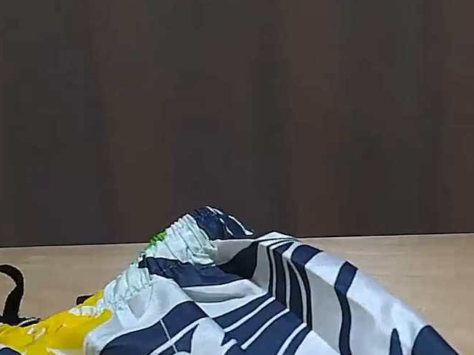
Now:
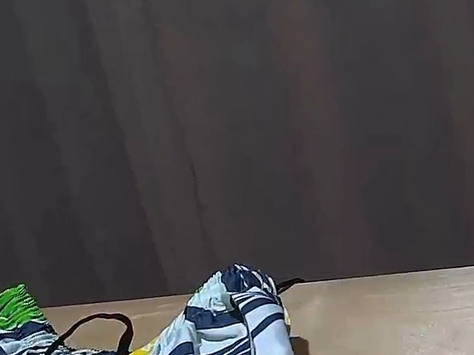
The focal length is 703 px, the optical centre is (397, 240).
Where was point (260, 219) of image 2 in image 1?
[45, 174]
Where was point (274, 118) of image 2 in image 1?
[77, 58]
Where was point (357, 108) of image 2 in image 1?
[182, 59]
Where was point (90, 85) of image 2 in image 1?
out of view
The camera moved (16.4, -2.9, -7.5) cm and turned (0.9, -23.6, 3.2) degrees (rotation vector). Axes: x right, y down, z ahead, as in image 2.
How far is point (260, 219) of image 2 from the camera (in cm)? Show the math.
Same point in image 1: (45, 174)
Lens distortion: too large to triangulate
Depth by eye: about 124.2 cm
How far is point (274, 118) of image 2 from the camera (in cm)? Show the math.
Same point in image 1: (77, 58)
Lens distortion: too large to triangulate
Depth by eye: about 116.6 cm
